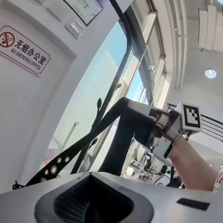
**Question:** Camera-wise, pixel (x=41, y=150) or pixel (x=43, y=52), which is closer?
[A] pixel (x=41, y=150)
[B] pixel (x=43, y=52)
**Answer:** [B]

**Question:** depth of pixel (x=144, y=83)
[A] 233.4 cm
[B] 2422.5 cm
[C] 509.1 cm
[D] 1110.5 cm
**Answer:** [A]

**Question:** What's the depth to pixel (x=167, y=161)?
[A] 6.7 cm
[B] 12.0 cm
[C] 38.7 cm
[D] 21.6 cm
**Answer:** [D]

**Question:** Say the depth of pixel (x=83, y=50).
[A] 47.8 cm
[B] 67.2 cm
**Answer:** [A]

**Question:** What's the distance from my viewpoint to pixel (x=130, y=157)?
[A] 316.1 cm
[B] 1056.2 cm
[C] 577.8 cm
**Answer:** [A]

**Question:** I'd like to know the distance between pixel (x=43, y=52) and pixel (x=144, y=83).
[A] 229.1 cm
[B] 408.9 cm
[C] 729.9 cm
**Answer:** [A]

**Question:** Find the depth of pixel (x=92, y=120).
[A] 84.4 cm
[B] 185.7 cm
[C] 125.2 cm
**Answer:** [C]

